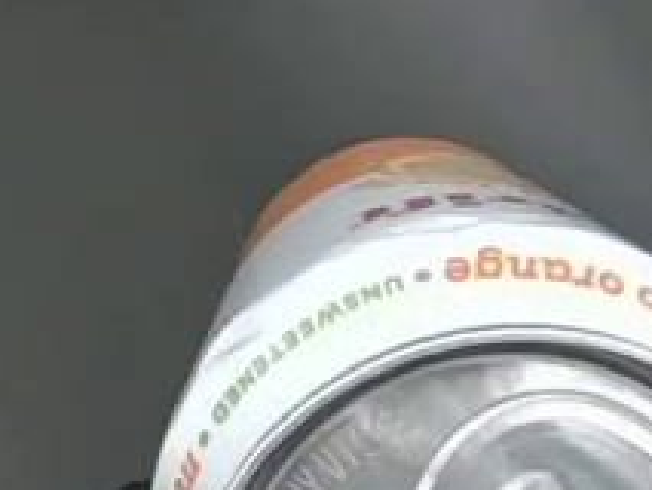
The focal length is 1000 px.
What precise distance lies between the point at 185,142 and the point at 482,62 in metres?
0.086

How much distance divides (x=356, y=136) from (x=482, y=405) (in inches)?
7.87

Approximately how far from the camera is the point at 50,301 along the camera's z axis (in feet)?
0.981

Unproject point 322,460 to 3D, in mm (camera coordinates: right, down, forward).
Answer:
(0, 18, 83)

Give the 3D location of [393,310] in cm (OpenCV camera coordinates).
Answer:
(0.6, 0.6, 8.3)

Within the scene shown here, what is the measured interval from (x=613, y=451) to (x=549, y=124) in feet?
0.628

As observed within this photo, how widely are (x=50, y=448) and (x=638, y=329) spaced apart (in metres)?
0.255

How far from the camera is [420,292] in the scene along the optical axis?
0.083 m

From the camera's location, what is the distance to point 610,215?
0.262 meters

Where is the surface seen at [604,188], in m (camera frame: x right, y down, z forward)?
(0.074, -0.015, 0.261)

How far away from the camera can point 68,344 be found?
0.299 meters

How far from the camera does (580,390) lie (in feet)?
0.264

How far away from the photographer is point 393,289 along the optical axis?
0.084 m

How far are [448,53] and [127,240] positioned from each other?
0.106m

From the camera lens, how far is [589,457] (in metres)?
0.082

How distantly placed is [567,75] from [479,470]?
0.197 meters

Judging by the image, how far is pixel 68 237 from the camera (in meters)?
0.296

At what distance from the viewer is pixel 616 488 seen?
0.083 metres
